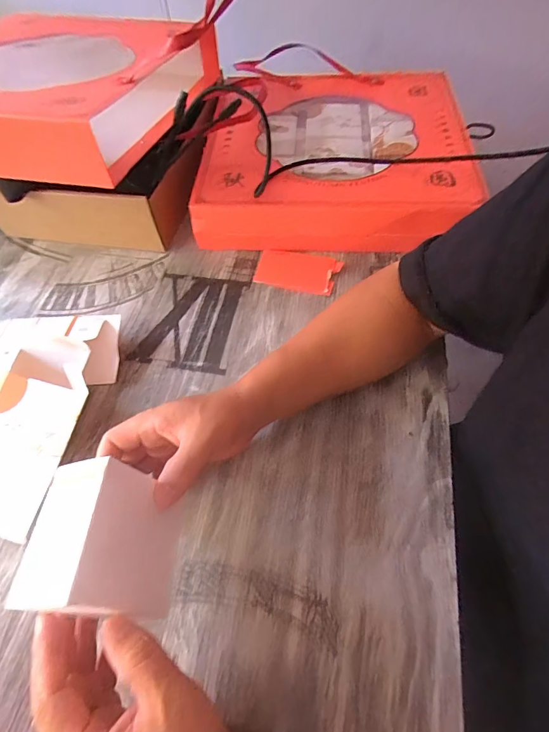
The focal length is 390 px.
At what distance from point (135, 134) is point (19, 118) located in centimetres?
15.2

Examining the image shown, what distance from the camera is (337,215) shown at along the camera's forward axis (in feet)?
1.570

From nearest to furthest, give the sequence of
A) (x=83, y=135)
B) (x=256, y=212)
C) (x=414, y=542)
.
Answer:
(x=414, y=542) → (x=83, y=135) → (x=256, y=212)

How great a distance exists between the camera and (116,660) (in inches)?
8.78

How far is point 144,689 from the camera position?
21.4cm

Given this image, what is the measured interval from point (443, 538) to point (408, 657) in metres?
0.096

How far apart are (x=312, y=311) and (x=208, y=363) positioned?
0.142 meters

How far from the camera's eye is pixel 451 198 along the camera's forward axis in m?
0.469

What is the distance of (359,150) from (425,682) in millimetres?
615

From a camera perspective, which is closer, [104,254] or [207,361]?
[207,361]

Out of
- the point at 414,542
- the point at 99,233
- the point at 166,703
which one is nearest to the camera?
the point at 166,703

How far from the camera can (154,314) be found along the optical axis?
1.613 ft

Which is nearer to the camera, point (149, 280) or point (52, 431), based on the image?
point (52, 431)

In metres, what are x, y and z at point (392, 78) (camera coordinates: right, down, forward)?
(0.192, -0.466, 0.633)

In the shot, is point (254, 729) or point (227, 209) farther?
point (227, 209)

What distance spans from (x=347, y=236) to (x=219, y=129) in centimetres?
24.1

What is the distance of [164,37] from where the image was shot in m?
0.595

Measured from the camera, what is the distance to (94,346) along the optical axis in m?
0.431

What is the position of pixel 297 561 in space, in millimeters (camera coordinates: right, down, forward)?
(20, 169, 338)

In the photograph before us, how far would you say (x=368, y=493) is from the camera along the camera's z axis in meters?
0.366

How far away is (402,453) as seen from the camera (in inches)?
15.16

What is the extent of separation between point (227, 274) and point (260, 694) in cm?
43.8

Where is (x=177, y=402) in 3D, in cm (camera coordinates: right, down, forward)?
(-8.2, 3.1, 33.2)
